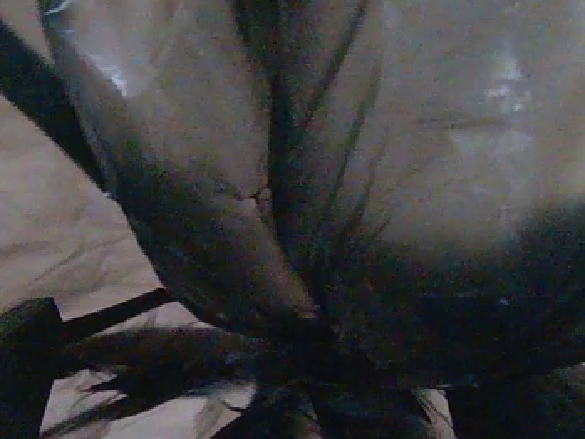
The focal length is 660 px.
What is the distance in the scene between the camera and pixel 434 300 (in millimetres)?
78

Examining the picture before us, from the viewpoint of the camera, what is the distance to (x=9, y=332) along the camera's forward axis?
4.56 inches

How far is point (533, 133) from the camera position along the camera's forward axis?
6.4 cm

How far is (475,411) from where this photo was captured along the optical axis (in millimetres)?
124
